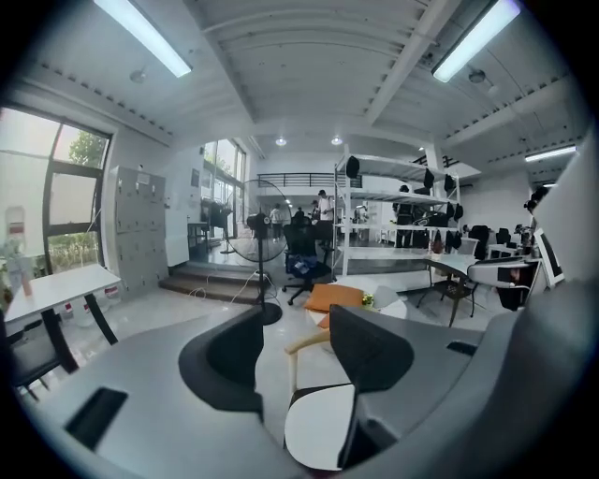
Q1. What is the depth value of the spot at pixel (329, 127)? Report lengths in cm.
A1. The spot at pixel (329, 127) sits about 219.1 cm away.

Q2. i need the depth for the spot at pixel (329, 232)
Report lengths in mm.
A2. Roughly 3178 mm.

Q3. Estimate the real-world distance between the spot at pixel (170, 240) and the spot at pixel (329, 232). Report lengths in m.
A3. About 3.381 m, straight-line.

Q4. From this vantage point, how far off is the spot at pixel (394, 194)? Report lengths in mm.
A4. Its depth is about 1731 mm.

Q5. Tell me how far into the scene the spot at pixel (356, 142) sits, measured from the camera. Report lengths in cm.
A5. Roughly 623.9 cm.

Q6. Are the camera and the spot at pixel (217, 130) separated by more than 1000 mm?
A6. yes

